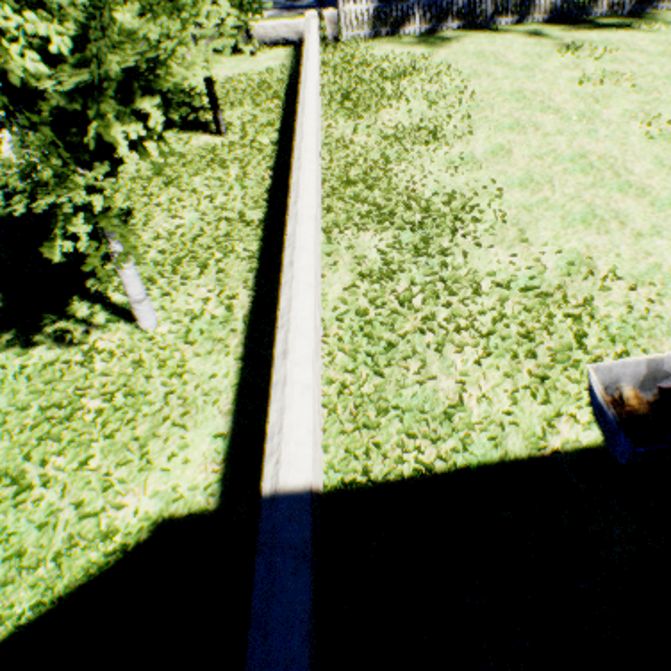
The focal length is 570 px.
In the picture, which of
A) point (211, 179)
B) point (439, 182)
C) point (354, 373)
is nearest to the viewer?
point (354, 373)

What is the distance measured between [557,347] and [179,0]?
4.89 meters

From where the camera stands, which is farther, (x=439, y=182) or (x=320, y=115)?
(x=320, y=115)

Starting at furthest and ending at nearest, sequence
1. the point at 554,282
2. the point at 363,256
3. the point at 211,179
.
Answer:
1. the point at 211,179
2. the point at 363,256
3. the point at 554,282

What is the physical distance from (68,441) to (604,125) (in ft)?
34.5

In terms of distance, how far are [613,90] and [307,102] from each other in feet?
23.9

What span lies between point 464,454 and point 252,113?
1064 cm

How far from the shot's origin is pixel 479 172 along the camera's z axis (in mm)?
9677

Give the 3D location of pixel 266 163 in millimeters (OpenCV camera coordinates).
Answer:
(-1309, -3380, 11084)

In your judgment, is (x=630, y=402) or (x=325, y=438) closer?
(x=630, y=402)

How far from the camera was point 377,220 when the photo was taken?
8740 mm

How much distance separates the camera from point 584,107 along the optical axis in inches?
450

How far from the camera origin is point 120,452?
6.13m

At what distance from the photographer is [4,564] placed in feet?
17.8

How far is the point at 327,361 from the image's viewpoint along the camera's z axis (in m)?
6.61

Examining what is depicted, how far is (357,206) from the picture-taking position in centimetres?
929

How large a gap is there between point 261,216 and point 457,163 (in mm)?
3723

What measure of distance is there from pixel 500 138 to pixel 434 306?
18.1ft

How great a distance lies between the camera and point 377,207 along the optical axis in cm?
915

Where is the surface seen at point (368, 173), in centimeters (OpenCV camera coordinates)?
(61, -294, 1009)

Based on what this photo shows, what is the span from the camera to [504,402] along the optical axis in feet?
18.8

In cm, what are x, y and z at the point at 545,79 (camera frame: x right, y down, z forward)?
(533, -652, 1320)

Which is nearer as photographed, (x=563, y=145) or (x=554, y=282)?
(x=554, y=282)
